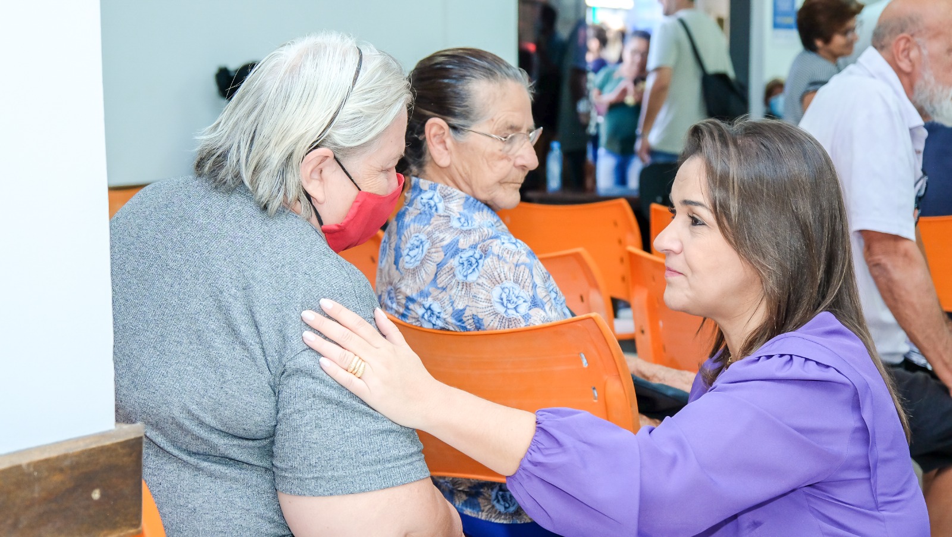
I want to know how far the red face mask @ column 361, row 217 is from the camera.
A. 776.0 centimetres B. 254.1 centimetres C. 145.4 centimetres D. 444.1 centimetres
C
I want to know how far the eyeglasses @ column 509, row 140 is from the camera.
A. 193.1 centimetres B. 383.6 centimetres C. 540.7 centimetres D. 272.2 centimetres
A
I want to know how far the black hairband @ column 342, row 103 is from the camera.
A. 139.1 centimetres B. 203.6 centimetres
A
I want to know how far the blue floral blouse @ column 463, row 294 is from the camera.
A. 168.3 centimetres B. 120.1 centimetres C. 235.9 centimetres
A
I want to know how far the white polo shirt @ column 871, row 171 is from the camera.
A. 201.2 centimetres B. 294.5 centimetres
A
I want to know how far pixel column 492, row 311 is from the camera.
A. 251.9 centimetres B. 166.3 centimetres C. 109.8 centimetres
B
